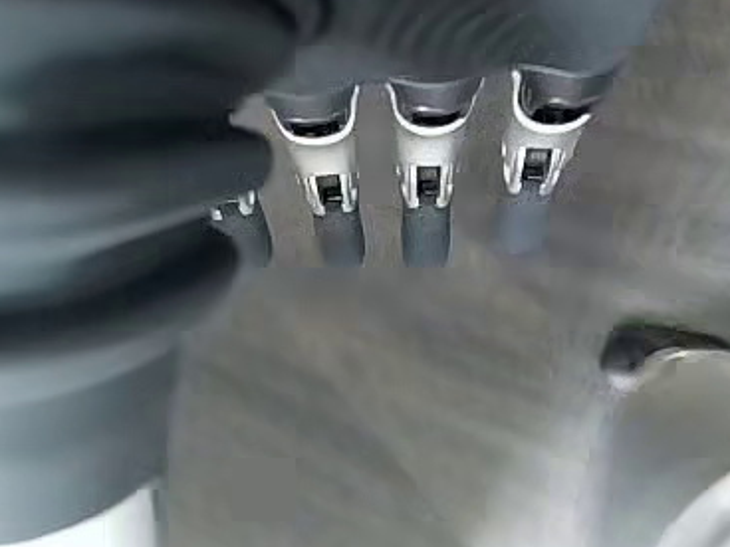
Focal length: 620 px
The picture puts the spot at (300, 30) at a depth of 2.6 inches.
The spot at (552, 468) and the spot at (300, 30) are 24.1 inches apart.
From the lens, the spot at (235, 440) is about 30.4 inches away.
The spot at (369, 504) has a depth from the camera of 27.4 inches.
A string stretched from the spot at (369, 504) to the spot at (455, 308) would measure 10.0 inches.
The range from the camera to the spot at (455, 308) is 24.8 inches.
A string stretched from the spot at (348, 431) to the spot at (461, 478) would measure 5.4 inches.
